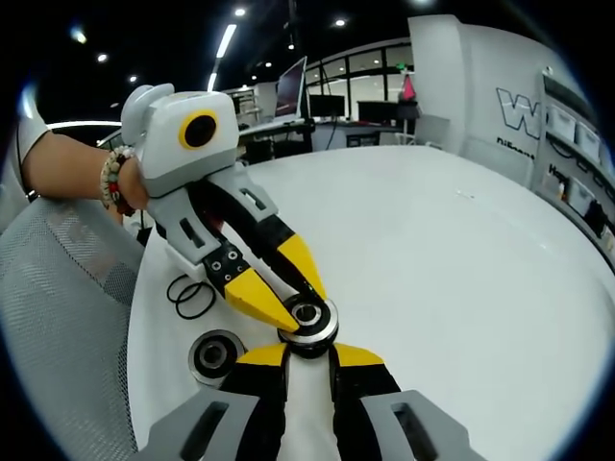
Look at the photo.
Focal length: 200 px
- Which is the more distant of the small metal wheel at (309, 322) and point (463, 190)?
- point (463, 190)
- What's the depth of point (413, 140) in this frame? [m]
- 1.945 metres
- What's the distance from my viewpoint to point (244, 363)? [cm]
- 8.1 centimetres
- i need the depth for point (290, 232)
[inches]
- 5.4 inches
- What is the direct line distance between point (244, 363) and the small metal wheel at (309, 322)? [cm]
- 5.1 centimetres
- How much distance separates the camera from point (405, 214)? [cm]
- 26.4 centimetres
